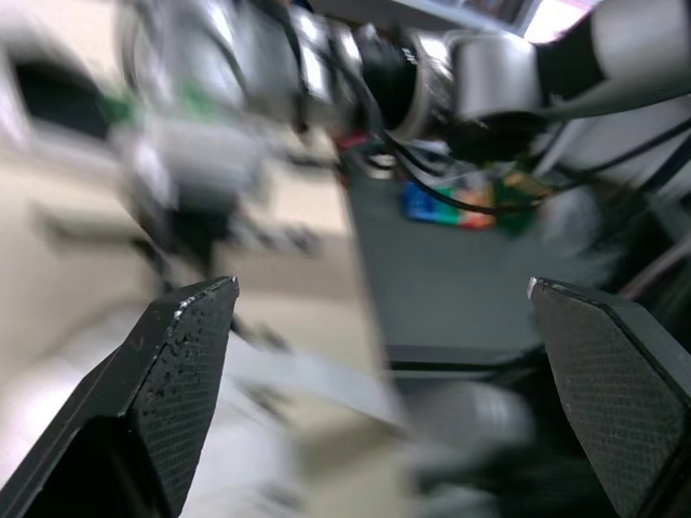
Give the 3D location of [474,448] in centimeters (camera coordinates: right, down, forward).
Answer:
(11.6, 17.2, 38.3)

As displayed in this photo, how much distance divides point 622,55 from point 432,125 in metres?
0.113

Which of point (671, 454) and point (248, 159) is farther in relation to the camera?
point (248, 159)

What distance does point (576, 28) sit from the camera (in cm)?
25.9

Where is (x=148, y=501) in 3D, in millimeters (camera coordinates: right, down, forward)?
(-30, 37, 63)

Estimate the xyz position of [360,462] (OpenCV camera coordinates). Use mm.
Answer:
(6, 98, 203)

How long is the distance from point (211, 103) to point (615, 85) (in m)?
0.230

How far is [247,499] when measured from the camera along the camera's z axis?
6.71 inches

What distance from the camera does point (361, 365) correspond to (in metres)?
0.244

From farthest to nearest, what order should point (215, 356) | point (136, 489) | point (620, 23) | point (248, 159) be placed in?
1. point (620, 23)
2. point (248, 159)
3. point (215, 356)
4. point (136, 489)

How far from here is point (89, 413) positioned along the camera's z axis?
0.184 ft

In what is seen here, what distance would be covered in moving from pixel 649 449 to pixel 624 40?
0.257m

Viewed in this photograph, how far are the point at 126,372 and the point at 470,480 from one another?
1.336 feet

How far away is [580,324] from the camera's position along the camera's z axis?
0.270 feet

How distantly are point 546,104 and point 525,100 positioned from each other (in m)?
0.016

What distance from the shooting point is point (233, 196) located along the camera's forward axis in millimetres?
185

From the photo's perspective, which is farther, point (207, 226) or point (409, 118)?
point (409, 118)

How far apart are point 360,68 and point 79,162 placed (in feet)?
0.698

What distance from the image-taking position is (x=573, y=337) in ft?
0.278

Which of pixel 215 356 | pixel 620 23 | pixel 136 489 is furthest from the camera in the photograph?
pixel 620 23

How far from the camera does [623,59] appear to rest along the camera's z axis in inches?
9.43

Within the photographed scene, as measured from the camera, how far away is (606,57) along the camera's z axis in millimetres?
244

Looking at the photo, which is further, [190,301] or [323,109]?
[323,109]
